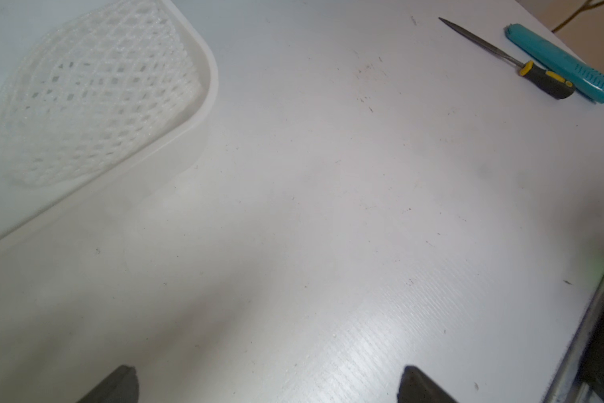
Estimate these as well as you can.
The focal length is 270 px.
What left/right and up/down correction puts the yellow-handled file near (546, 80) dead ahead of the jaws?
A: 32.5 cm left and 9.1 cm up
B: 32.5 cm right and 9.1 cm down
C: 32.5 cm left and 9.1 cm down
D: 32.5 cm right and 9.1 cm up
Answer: D
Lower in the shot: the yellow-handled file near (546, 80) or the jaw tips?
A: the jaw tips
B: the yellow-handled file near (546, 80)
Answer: A
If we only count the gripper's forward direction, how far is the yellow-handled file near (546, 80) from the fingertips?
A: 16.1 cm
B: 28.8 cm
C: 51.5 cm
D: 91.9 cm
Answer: B
